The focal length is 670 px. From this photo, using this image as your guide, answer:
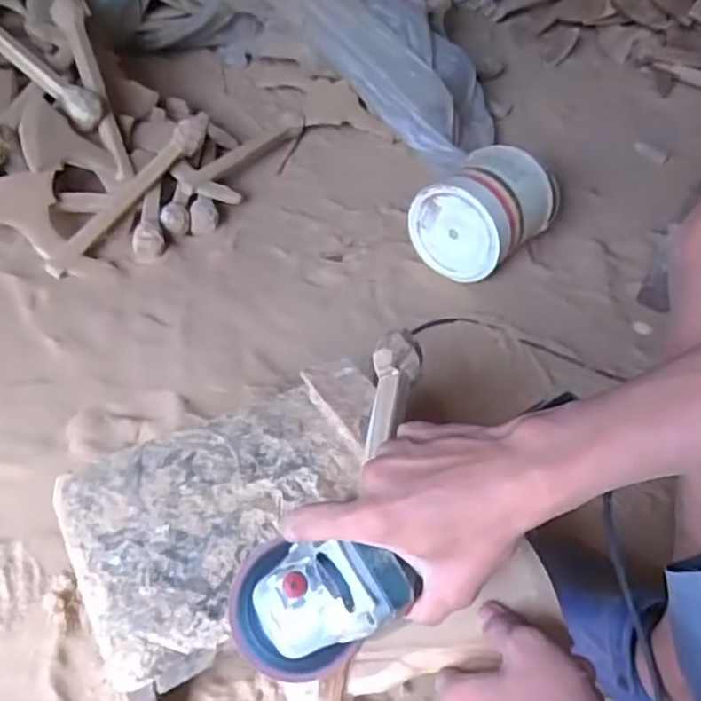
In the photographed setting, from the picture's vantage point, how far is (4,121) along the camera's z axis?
100.5 cm

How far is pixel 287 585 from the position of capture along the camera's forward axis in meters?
0.40

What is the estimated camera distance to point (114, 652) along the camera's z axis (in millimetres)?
493

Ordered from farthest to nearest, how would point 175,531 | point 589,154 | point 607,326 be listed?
point 589,154 → point 607,326 → point 175,531

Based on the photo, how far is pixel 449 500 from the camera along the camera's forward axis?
374 millimetres

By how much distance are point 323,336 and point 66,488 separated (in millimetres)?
501

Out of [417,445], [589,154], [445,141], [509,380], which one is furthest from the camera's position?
[589,154]

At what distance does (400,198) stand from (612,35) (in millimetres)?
993

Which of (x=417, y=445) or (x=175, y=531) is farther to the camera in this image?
(x=175, y=531)

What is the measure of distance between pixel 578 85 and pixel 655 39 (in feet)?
0.89

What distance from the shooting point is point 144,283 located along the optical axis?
105.4 centimetres

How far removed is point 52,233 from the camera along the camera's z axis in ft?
3.35

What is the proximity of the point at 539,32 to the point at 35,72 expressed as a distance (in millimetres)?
1417

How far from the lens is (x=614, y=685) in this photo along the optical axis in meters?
0.62

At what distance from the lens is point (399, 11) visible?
1374 millimetres

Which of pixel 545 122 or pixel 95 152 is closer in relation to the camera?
pixel 95 152

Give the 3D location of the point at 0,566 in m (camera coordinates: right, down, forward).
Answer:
(-0.357, 0.220, 0.685)

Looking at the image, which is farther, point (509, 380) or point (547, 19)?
point (547, 19)

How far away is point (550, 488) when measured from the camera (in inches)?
14.35

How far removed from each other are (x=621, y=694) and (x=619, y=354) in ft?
1.90

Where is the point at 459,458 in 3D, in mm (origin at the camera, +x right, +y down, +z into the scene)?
(63, 62, 387)

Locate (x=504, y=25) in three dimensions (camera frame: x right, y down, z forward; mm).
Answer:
(458, -968, 1998)

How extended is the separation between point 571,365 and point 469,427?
2.259 feet
